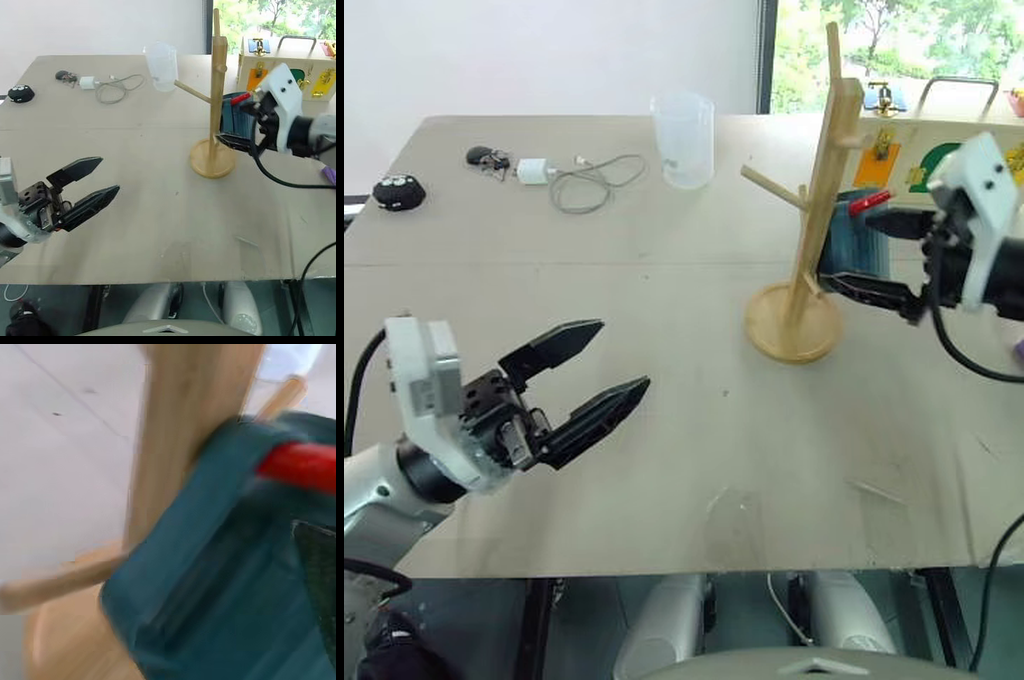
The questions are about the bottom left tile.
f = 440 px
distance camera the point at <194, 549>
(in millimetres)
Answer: about 130 millimetres
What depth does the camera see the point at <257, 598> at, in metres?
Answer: about 0.132 metres
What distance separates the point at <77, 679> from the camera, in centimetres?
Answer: about 22.6 centimetres
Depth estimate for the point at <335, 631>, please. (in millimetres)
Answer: about 92 millimetres
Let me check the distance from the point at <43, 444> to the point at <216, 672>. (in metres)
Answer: about 0.254 metres
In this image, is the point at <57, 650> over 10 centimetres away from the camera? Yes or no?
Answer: yes
